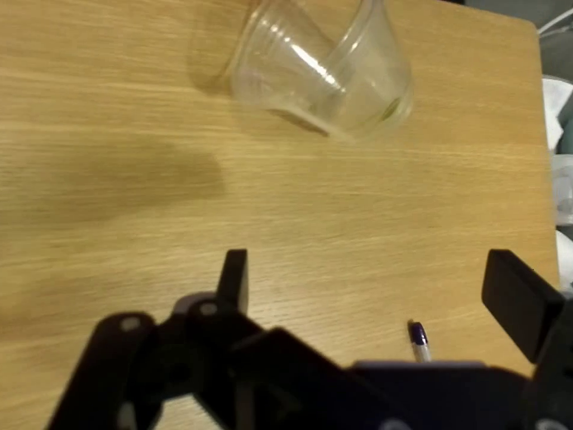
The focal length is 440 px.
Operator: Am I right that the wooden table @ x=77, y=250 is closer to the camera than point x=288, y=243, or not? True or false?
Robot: True
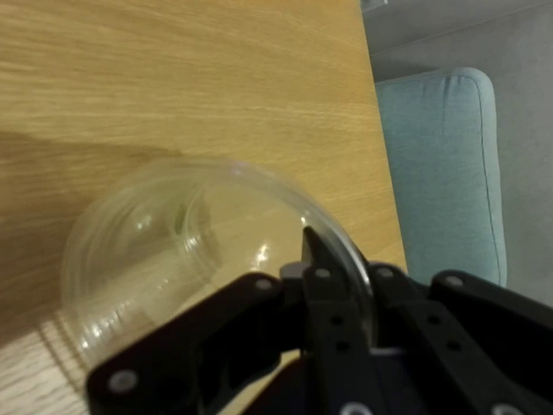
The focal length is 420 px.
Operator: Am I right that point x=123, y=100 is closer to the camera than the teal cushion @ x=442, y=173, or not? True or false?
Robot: True
